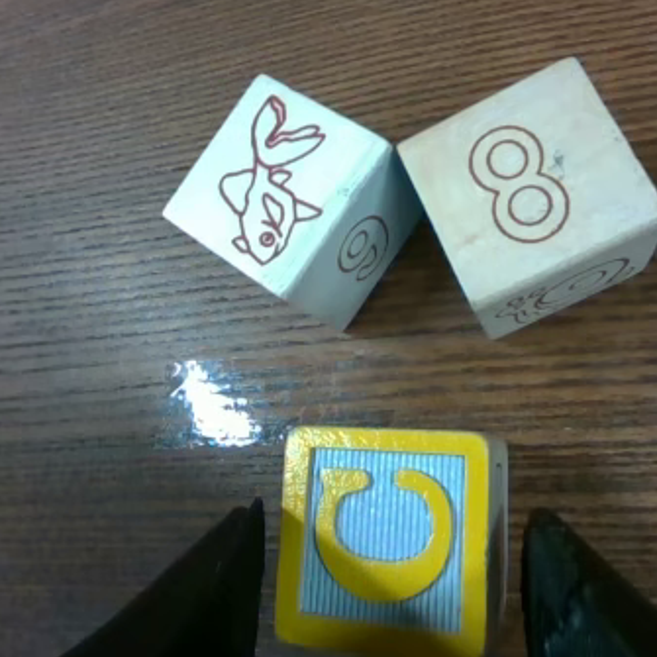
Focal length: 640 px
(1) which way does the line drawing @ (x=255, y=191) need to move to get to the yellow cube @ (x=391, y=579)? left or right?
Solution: right
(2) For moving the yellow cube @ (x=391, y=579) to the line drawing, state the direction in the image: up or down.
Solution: up
